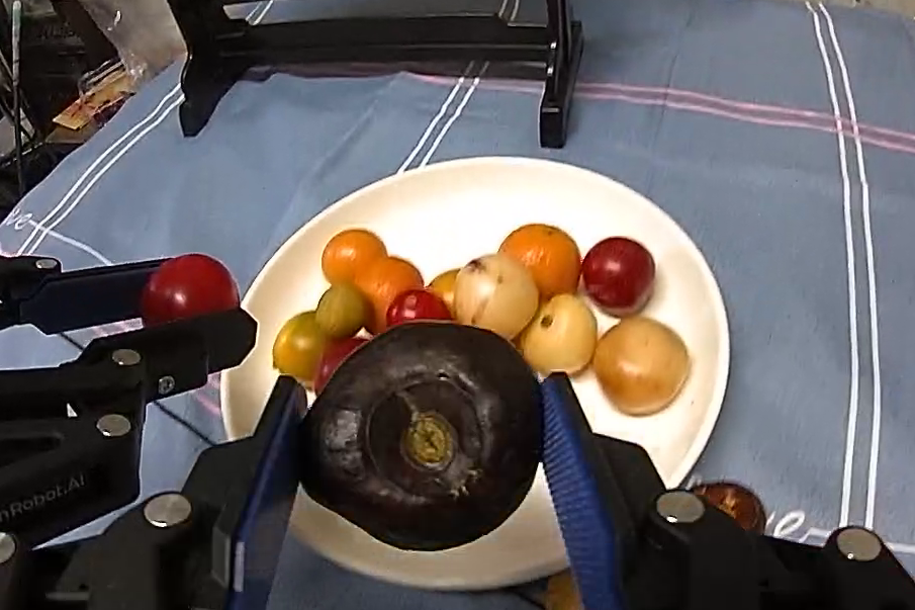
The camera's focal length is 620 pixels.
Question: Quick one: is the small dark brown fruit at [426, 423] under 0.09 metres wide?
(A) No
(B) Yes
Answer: B

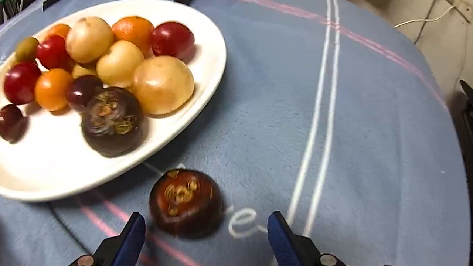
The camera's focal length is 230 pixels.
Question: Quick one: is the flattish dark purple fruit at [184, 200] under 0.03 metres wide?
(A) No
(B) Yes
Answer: A

